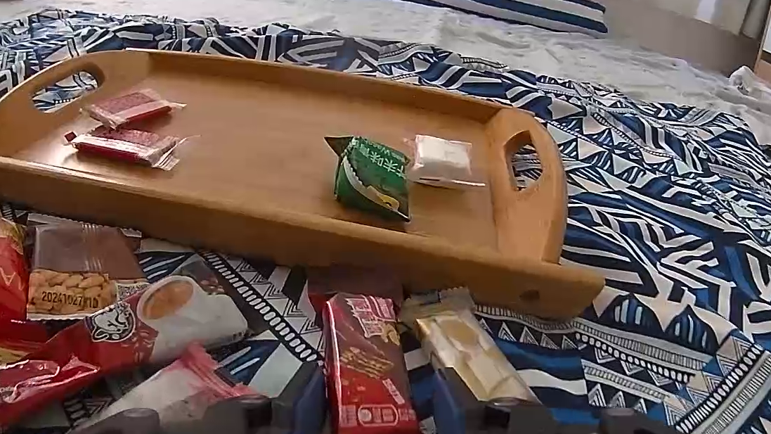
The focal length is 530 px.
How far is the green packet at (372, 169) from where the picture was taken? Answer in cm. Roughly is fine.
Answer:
27 cm
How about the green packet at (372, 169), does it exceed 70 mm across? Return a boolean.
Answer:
false
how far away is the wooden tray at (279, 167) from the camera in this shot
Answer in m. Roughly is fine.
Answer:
0.30 m
